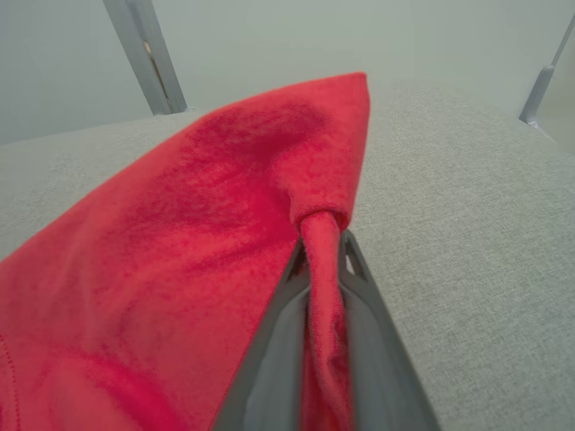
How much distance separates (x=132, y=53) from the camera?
0.577 metres

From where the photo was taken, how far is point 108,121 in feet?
2.142

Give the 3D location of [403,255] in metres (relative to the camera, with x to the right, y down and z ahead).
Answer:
(0.078, 0.027, 0.191)

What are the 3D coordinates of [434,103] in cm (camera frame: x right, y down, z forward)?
(18.1, -13.8, 34.7)

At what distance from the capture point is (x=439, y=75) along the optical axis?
2.289 feet

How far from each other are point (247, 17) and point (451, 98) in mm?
420

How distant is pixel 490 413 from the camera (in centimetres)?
13.1

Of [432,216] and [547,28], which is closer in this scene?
[432,216]

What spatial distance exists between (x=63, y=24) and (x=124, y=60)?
103 mm

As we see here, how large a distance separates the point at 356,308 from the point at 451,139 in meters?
0.281

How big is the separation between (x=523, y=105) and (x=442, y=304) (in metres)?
0.965

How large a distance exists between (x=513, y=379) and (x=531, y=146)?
9.66 inches

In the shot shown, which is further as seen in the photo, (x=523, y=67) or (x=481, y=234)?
(x=523, y=67)

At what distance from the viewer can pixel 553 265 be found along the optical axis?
17.9 centimetres

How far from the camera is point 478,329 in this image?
156 millimetres

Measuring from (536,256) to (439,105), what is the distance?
0.749ft

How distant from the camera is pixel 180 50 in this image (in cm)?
58.8

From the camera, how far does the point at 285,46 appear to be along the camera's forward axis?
60.9cm

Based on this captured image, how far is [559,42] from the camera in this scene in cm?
67.7

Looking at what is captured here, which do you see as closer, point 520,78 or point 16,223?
point 16,223

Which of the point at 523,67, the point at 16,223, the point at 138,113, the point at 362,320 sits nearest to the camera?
the point at 362,320

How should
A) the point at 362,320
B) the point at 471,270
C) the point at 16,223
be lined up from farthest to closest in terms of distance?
the point at 16,223 → the point at 471,270 → the point at 362,320

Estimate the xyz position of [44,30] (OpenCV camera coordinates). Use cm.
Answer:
(-42.4, -32.3, 52.5)
